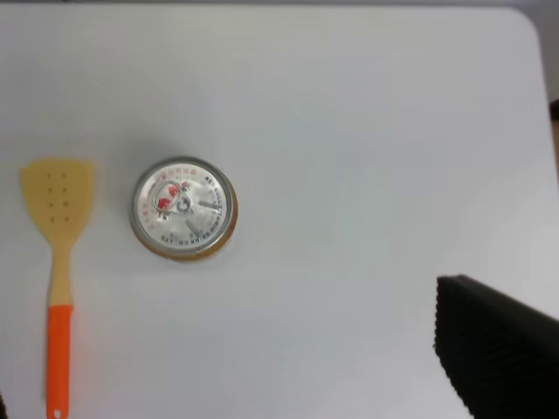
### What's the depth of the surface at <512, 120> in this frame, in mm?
Its depth is about 390 millimetres.

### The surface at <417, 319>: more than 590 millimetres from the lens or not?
no

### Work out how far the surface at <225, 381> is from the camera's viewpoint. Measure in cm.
Maybe 35.2 centimetres.

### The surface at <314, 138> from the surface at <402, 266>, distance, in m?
Looks like 0.110 metres.

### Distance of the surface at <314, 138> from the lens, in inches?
About 15.1 inches.

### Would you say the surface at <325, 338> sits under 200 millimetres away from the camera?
no

